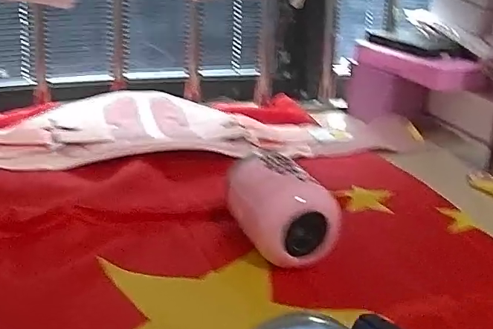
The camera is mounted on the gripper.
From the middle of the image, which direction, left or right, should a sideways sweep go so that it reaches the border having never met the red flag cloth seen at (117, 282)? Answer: right
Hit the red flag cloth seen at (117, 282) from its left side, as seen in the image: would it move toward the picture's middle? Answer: yes
